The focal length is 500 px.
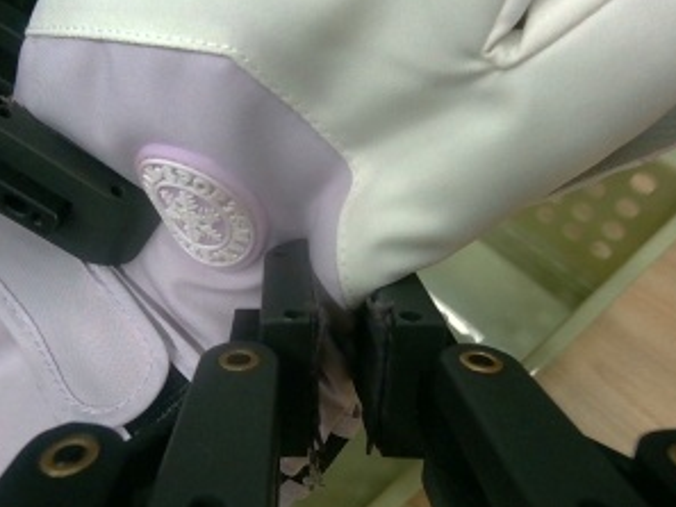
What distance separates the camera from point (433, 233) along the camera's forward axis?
8.3 cm

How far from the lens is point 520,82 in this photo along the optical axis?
7.0 centimetres

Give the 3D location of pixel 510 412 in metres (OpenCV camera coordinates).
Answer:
(0.020, 0.019, 0.061)

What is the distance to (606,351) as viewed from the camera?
24.4 cm

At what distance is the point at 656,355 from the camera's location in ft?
0.790

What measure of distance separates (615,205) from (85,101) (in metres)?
0.215

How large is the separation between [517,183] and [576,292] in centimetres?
20.3

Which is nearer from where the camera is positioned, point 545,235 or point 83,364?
point 83,364

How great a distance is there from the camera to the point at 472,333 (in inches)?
10.01

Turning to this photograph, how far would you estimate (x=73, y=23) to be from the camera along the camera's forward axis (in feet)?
0.239

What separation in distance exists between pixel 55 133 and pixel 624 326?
0.254m

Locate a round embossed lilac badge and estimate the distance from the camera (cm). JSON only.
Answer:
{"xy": [199, 212], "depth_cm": 8.6}

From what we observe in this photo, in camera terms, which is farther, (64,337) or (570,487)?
(64,337)

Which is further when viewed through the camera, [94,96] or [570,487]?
[94,96]

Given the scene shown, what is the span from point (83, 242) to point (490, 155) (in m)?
0.075

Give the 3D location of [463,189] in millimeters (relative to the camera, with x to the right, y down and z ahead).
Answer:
(19, -10, 78)

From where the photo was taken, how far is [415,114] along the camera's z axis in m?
0.075

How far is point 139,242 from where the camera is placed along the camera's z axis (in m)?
0.098
